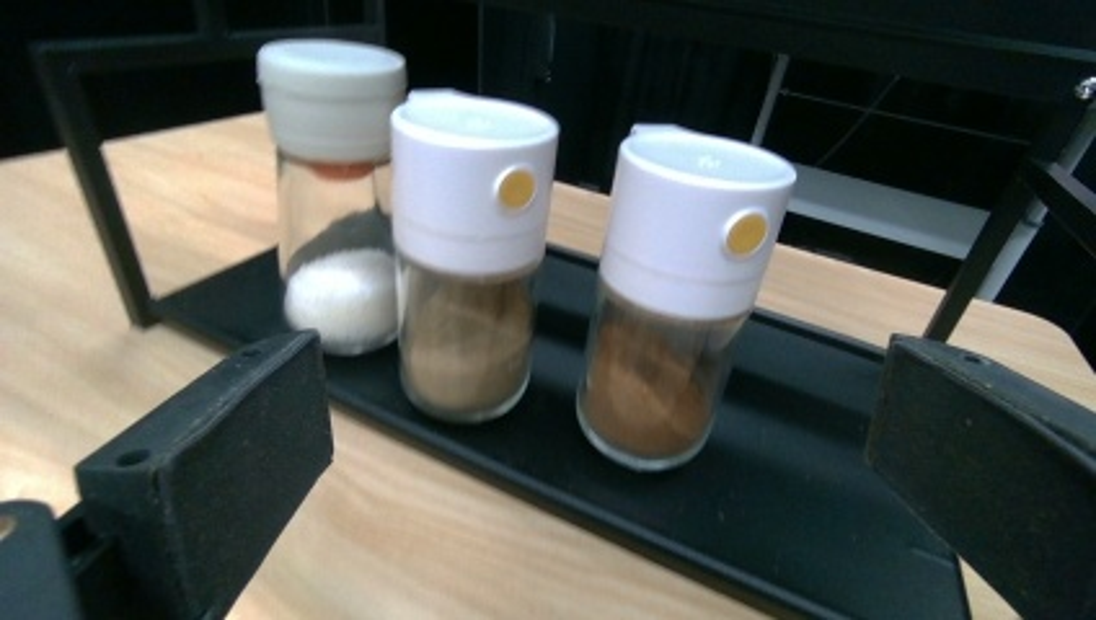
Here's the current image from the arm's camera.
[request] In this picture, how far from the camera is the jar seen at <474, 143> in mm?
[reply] 178
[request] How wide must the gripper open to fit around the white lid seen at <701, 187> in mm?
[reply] 53
